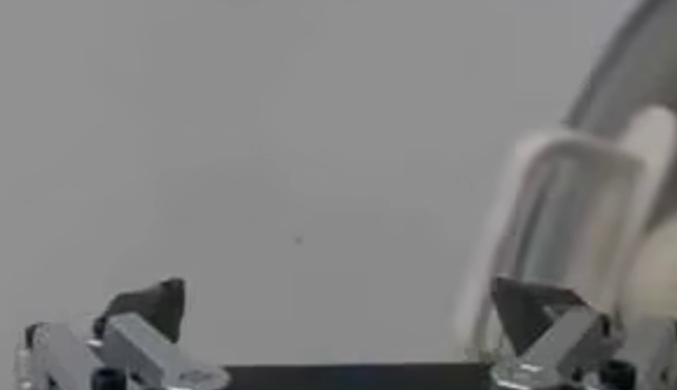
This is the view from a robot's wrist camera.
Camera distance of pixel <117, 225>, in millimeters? Around 561 mm.
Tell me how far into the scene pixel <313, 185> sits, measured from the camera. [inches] Around 22.2 in.
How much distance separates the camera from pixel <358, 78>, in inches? Around 21.7 in.
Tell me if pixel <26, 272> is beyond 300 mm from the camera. Yes.
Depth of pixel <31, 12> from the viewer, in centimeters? Around 52.8 cm.
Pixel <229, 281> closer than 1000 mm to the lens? Yes.
